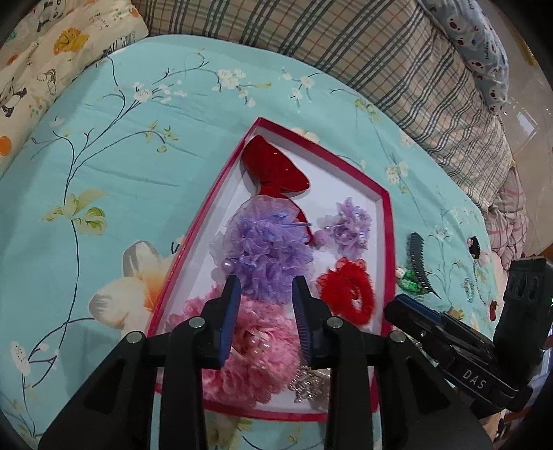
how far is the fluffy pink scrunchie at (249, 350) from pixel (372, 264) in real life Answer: Roughly 187 millimetres.
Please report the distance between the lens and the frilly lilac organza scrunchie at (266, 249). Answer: Roughly 150 millimetres.
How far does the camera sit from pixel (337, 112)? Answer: Roughly 309 millimetres.
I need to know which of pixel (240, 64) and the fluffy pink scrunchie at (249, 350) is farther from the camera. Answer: Pixel (240, 64).
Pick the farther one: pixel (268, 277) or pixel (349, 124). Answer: Pixel (349, 124).
